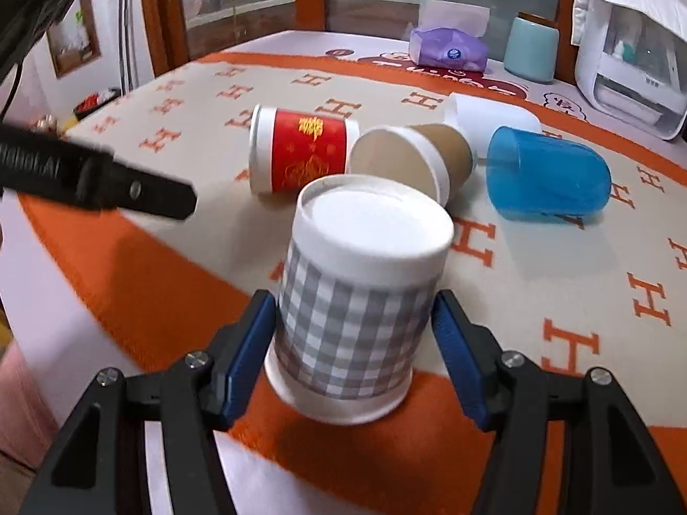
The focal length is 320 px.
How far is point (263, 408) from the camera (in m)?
0.133
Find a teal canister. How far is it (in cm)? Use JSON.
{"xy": [531, 42], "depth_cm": 49.1}
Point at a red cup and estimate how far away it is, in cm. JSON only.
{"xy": [295, 150], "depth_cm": 21.4}
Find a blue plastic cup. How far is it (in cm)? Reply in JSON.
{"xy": [535, 173], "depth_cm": 20.4}
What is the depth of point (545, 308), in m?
0.174
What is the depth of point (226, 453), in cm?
11.3
